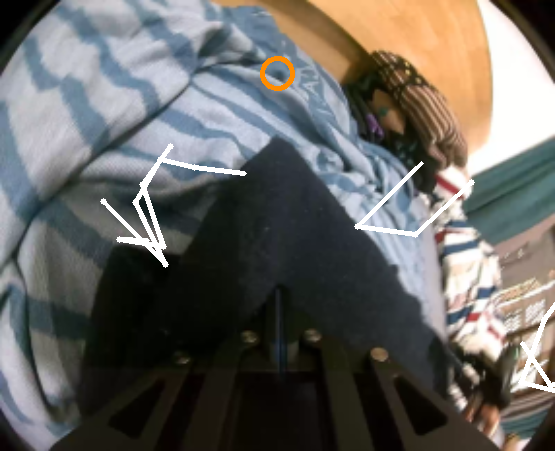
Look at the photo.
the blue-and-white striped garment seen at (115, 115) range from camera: 0.07 m
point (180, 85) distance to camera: 0.10 m
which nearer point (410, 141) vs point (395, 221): point (410, 141)
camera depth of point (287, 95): 0.17 m
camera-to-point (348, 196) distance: 0.20 m
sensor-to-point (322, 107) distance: 0.23 m
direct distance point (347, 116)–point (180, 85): 0.25 m
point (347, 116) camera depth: 0.27 m
